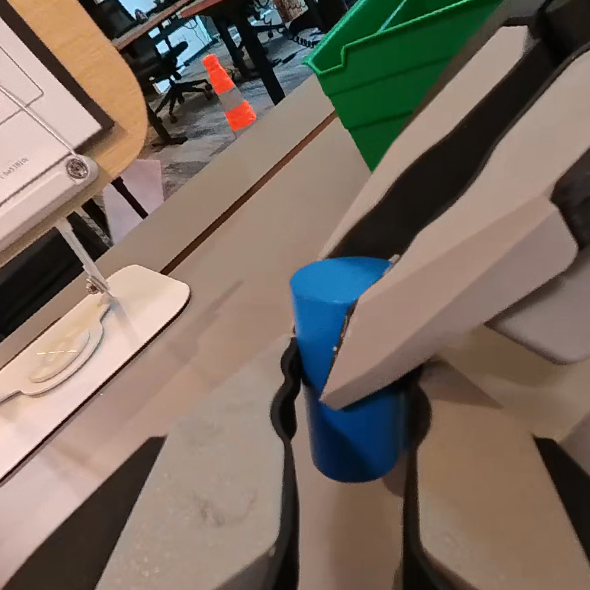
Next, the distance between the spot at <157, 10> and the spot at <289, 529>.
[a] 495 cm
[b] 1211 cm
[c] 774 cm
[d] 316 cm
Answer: [a] 495 cm
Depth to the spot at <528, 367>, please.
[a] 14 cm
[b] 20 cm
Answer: [b] 20 cm
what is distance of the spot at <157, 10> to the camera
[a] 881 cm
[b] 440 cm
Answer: [b] 440 cm
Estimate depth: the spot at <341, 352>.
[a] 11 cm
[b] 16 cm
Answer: [a] 11 cm
